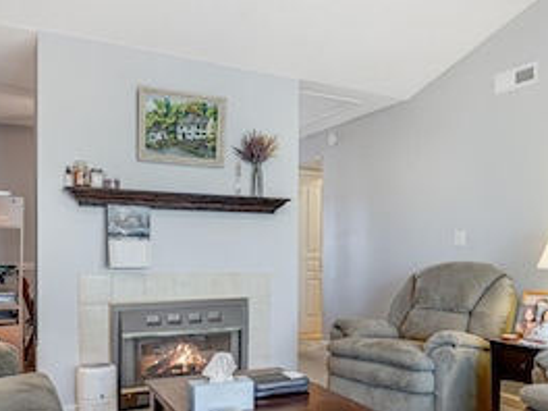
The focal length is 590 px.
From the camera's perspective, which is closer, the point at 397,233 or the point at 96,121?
the point at 96,121

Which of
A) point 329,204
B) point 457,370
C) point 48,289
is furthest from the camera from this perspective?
point 329,204

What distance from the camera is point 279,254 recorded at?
4.82 metres

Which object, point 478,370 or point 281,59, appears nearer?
point 478,370

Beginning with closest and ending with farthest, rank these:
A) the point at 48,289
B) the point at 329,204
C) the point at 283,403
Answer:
the point at 283,403, the point at 48,289, the point at 329,204

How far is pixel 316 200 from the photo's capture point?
7267 mm

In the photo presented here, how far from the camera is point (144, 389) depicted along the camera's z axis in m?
4.27

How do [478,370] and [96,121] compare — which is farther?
[96,121]

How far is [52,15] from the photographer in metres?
4.04

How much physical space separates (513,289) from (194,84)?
9.01 feet

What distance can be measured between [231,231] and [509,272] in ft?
7.05

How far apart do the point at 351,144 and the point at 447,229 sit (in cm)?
175

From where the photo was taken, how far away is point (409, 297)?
14.2ft

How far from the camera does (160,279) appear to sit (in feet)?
14.5

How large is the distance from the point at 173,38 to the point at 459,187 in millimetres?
2406

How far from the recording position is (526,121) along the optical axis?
4.04 m

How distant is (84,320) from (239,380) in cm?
215

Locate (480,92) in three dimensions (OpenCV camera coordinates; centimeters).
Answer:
(164, -89, 450)

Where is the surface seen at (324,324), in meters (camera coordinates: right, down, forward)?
(0.62, 1.39, 6.71)

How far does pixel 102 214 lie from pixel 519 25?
3258 mm

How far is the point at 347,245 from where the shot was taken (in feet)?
20.1

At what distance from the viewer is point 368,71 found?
4.84 meters

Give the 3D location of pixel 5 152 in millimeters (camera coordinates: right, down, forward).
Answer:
(-2686, -506, 6722)
